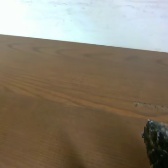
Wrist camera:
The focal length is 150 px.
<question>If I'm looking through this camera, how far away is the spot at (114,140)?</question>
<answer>approximately 259 millimetres</answer>
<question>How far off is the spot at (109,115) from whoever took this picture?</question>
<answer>approximately 304 millimetres</answer>
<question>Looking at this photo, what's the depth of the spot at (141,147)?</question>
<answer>approximately 254 millimetres</answer>
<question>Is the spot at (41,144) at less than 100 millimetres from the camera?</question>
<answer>no</answer>
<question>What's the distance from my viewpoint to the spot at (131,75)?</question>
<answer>approximately 425 millimetres</answer>
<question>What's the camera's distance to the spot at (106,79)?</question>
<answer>approximately 406 millimetres</answer>
